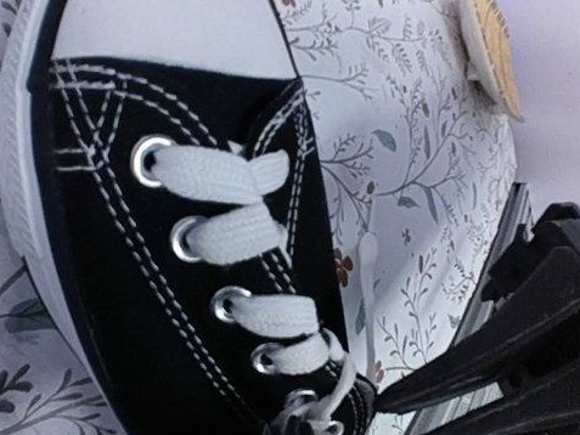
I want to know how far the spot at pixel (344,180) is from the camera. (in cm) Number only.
18.5
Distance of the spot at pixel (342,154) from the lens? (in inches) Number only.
7.3
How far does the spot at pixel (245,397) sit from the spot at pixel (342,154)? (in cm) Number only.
12.4
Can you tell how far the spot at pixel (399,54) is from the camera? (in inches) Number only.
9.8
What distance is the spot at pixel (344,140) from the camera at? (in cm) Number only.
18.7
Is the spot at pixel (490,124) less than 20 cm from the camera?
No
